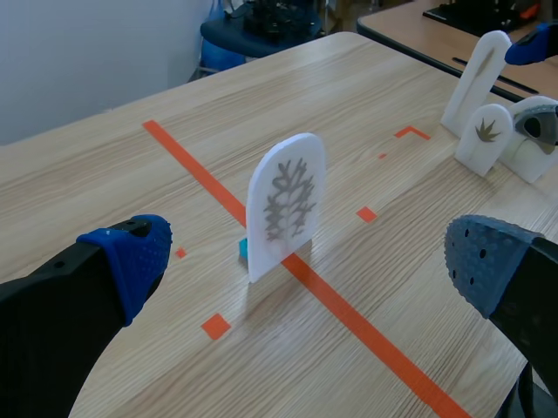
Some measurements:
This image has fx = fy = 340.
Depth-wise, the point at column 503, row 211 or the card at column 285, row 206: which comes first? Tell me briefly.
Closer: the card at column 285, row 206
What's the camera depth reading for the point at column 385, row 222, in cm? Tell me briefly.
About 40.6 cm from the camera.
The point at column 293, row 241 farther than the point at column 377, row 359 by, in cm? Tell me briefly.
By about 5.2 cm.
By what amount is the point at column 417, row 246 deeper than the point at column 312, row 198, in cm? Tell me briefly.
The point at column 417, row 246 is farther by 5.7 cm.
If I'm looking through this camera, how far away is the point at column 365, row 292, in cm? Tell me briefly.
Somewhere near 34.3 cm.
